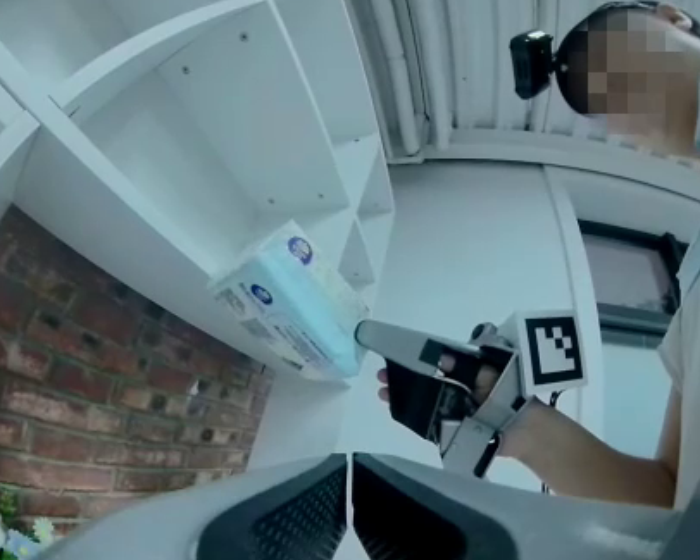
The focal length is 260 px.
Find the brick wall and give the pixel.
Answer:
[83, 355]

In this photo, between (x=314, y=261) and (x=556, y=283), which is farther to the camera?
(x=556, y=283)

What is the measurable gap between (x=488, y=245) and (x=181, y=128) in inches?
48.55

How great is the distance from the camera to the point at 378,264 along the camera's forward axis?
84.0 centimetres

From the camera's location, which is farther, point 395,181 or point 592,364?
point 395,181

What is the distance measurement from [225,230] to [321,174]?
0.774ft

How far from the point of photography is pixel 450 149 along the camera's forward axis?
1.513 m

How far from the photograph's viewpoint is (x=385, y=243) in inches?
34.92

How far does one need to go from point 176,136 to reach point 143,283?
286mm

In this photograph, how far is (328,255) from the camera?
51.0 centimetres

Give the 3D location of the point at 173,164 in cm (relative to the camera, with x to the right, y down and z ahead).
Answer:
(-31.5, -22.0, 41.5)

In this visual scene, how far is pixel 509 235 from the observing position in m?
1.179

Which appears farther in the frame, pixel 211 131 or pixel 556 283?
pixel 556 283

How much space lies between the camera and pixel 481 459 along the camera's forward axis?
0.533ft

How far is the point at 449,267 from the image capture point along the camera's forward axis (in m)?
1.163

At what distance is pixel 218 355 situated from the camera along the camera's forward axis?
597mm

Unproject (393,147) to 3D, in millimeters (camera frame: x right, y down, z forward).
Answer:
(242, -755, 1425)

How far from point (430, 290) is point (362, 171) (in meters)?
0.649
